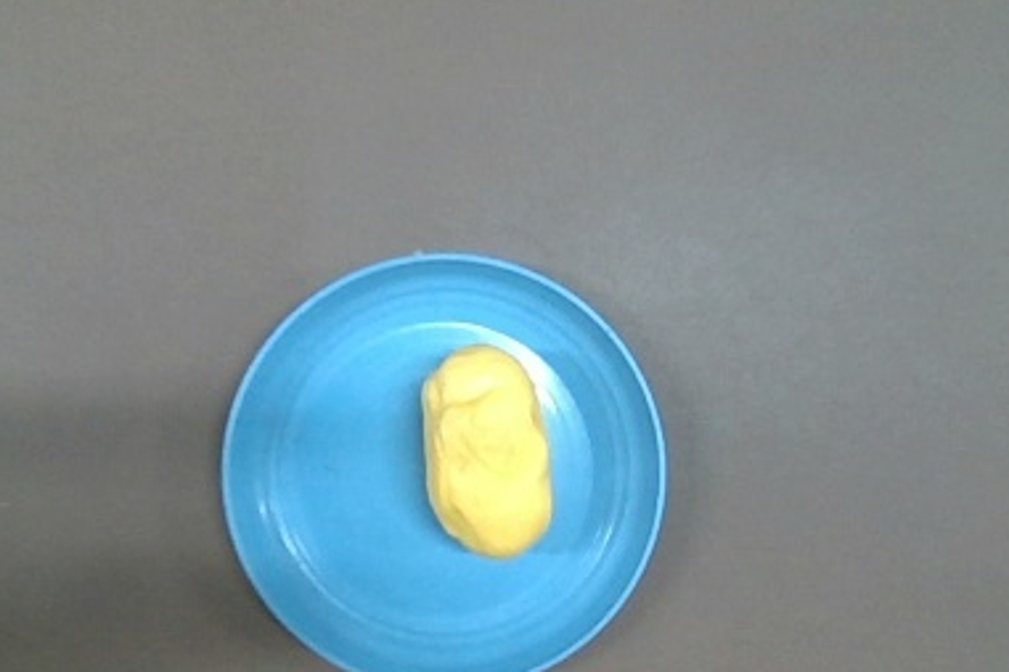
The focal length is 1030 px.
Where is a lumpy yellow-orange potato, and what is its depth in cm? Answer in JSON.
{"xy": [488, 443], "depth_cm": 42.4}
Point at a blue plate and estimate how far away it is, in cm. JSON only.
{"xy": [345, 554], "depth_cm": 47.4}
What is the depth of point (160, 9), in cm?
46.4
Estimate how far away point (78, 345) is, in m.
0.477
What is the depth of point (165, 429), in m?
0.480
